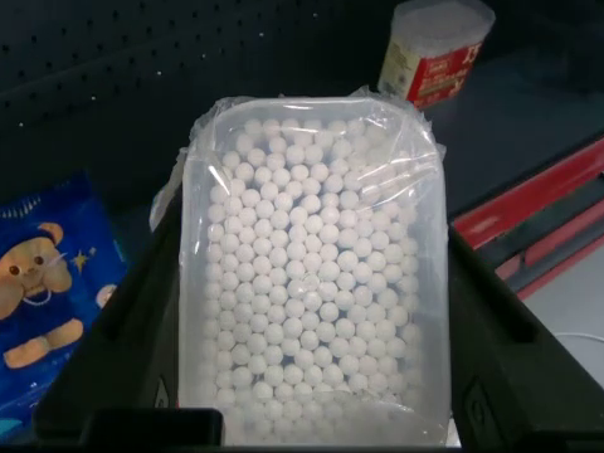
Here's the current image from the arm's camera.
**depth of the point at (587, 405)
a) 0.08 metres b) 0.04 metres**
a)

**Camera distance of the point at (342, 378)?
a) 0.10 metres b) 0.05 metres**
a)

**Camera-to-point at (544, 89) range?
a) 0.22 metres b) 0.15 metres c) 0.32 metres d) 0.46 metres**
d)

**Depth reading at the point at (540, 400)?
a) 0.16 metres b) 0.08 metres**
b)

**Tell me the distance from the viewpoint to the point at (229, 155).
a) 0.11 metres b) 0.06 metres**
a)

